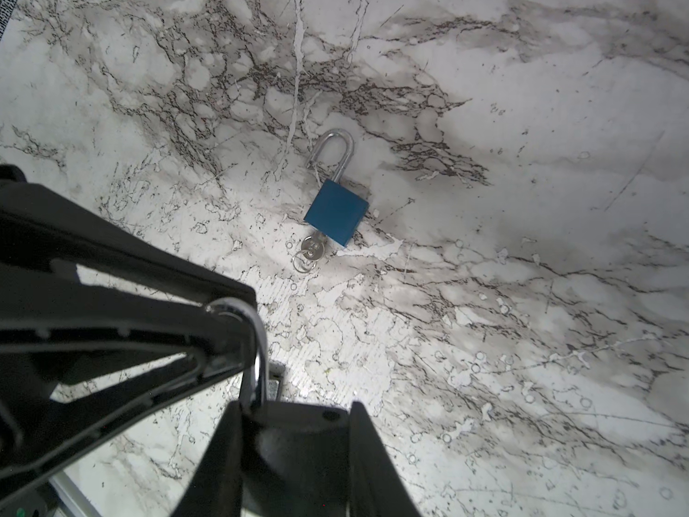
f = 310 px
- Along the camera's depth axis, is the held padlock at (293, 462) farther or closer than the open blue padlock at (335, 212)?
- closer
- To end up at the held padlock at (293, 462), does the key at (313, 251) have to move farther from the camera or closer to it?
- closer
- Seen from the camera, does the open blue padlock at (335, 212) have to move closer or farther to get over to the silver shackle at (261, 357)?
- closer
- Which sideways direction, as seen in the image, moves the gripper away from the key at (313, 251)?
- left
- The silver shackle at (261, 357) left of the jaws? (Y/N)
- Y
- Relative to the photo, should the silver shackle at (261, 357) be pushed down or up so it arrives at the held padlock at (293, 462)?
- down
